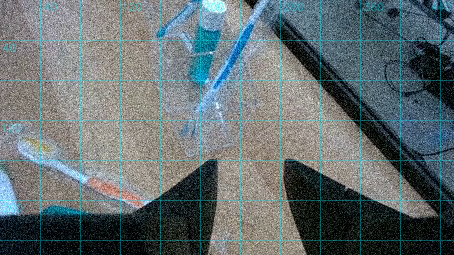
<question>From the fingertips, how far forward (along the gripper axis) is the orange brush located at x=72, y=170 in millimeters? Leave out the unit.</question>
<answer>77</answer>
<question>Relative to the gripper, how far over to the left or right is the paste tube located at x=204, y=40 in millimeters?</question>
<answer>33 left</answer>
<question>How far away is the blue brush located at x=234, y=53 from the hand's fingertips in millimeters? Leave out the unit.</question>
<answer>118</answer>
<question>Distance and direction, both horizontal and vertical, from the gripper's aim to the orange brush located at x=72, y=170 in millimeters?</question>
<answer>147 left, 48 down</answer>
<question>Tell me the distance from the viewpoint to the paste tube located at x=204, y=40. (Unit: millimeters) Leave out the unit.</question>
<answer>218</answer>
